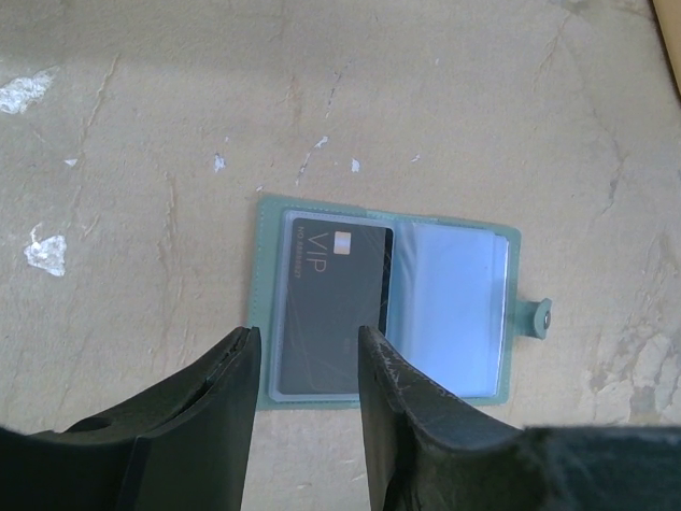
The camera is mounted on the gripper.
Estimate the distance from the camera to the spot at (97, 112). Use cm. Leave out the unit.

20.4

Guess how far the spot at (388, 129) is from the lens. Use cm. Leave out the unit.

25.4

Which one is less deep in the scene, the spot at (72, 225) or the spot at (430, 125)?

spot at (72, 225)

